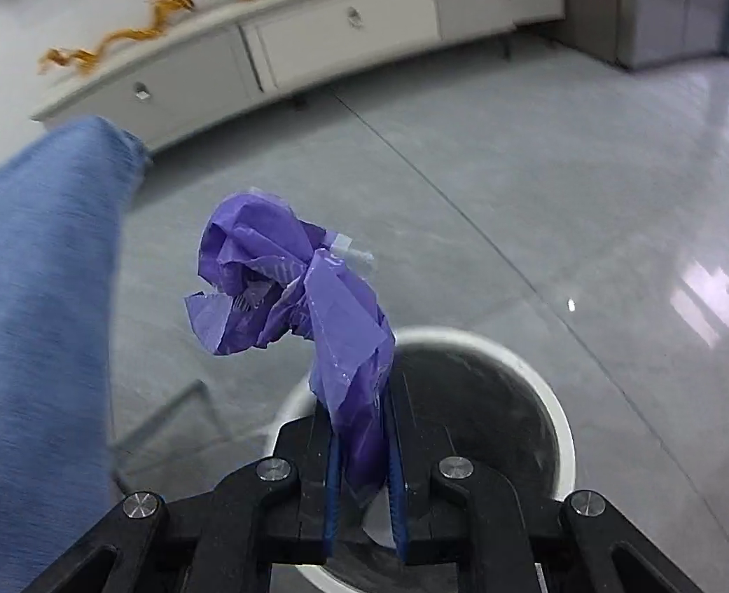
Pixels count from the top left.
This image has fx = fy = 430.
(1) Which one is less deep in the scene, pixel (546, 478) or pixel (571, 303)? Reply in plain English.
Solution: When pixel (546, 478) and pixel (571, 303) are compared by distance to the camera, the closer is pixel (546, 478).
(2) Judging by depth only, is pixel (92, 570) nearer to the viewer than pixel (402, 68)?
Solution: yes
(3) is pixel (569, 104) further away than 49 cm from cam
Solution: yes
(4) How far into the scene is pixel (395, 117), counting from the camera? Reply in plain English.
Solution: The depth of pixel (395, 117) is 116.7 cm.
(5) Find the distance between pixel (92, 570) and pixel (584, 87). Reply in plain English.
Solution: Measured in 3D, the distance from pixel (92, 570) to pixel (584, 87) is 152.2 cm.
(6) depth from camera for pixel (584, 87)
Reply in plain English.
Solution: From the viewpoint of this photo, pixel (584, 87) is 115.3 cm away.
(7) Could you tell me how far apart pixel (395, 117) and pixel (571, 303) really are? Reply in plain English.
Solution: Going straight from pixel (395, 117) to pixel (571, 303) covers 76.7 cm.
